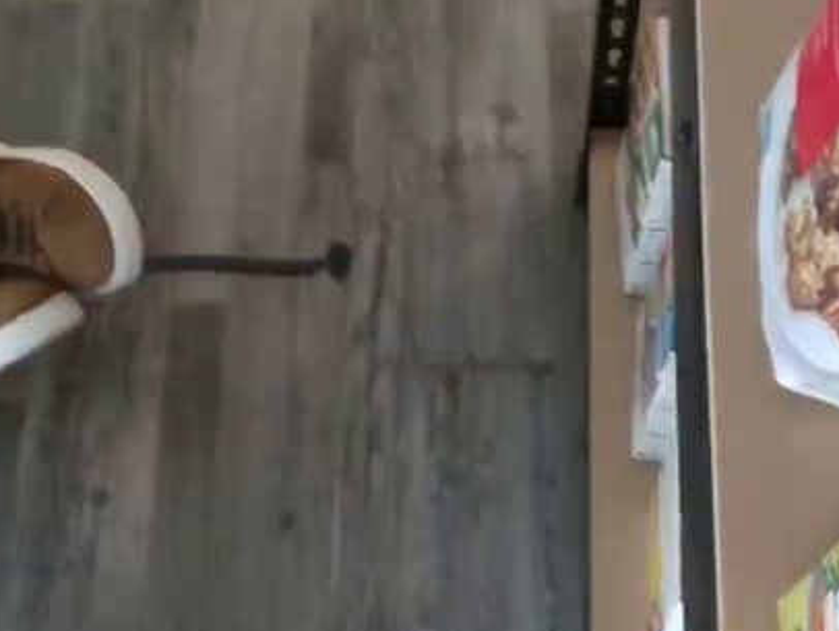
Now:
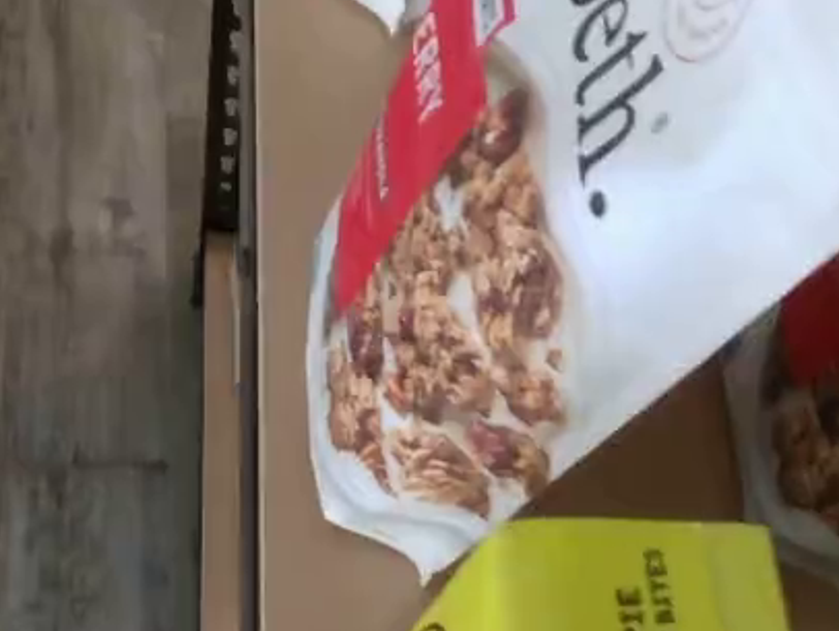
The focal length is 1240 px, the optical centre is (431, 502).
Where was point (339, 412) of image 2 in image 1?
[800, 273]
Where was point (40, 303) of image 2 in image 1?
[433, 212]
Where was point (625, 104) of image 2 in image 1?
out of view
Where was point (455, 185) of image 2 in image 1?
out of view
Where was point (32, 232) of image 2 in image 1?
[424, 145]
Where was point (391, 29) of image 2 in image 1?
out of view
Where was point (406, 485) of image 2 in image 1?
out of view
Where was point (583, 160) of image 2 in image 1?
out of view
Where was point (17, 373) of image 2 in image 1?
[414, 281]
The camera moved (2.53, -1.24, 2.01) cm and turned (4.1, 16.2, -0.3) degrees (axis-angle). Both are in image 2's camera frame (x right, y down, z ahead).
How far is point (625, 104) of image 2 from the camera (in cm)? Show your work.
In image 1: out of view, so can't triangulate
Depth ≈ 22.3 cm
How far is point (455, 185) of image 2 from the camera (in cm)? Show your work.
In image 1: out of view, so can't triangulate
Depth ≈ 26.7 cm
